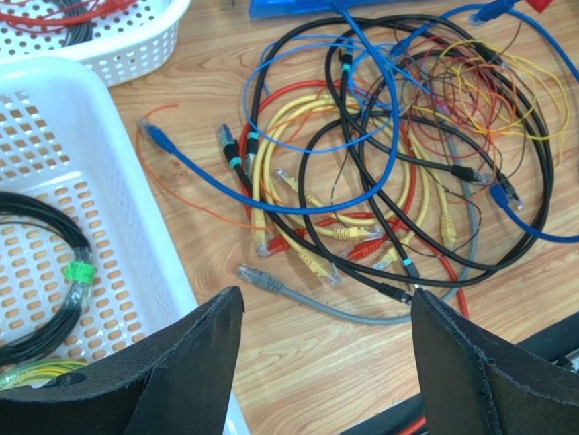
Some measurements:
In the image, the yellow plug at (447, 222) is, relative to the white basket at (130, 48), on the right.
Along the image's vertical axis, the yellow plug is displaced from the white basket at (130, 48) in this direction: down.
